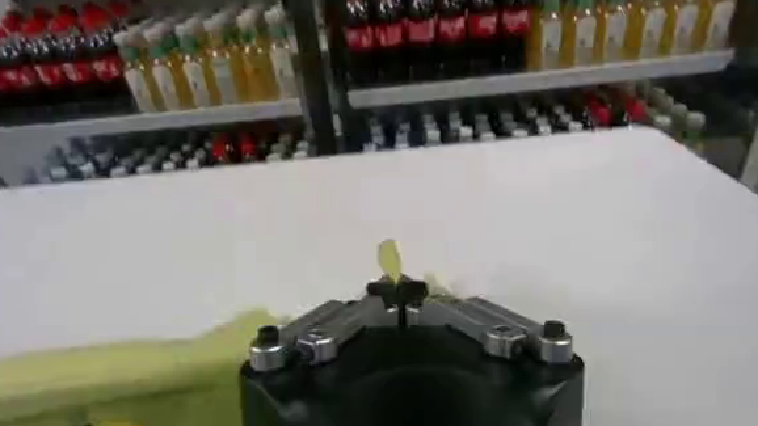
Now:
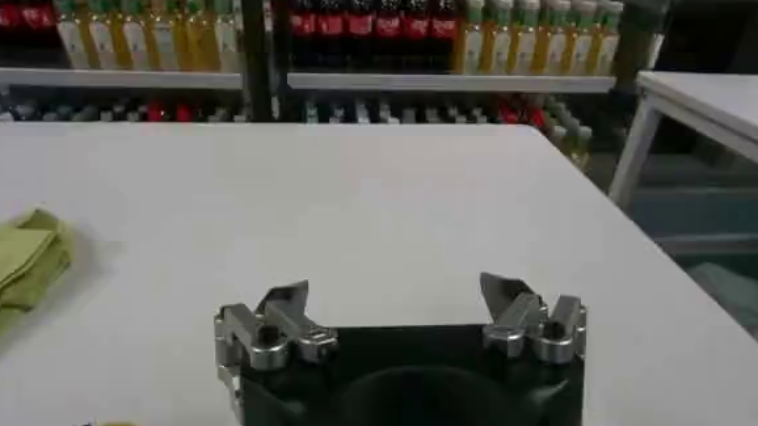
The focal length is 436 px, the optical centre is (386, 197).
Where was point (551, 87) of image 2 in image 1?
[650, 72]
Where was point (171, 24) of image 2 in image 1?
[227, 57]
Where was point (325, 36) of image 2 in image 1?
[385, 48]
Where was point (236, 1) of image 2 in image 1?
[289, 24]
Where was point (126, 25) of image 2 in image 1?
[186, 64]
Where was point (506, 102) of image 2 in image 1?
[593, 95]
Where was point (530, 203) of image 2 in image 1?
[678, 239]
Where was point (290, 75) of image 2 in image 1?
[351, 94]
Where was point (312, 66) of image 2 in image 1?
[373, 82]
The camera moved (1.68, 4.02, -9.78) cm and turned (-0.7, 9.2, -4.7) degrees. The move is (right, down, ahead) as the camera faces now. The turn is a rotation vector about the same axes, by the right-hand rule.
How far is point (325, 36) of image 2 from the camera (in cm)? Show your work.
In image 1: (385, 48)
Lens distortion: small
With the camera's turn undone = (385, 48) rotated by (0.7, -9.2, 4.7) degrees = (327, 38)
Disparity in x = 327 - 325 = 2 px, too small to triangulate
Depth by eye ~ 109.4 cm
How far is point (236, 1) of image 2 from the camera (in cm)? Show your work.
In image 1: (289, 24)
Lens distortion: small
With the camera's turn undone = (289, 24) rotated by (0.7, -9.2, 4.7) degrees = (227, -1)
Disparity in x = 227 - 236 = -9 px, too small to triangulate
Depth by eye ~ 94.8 cm
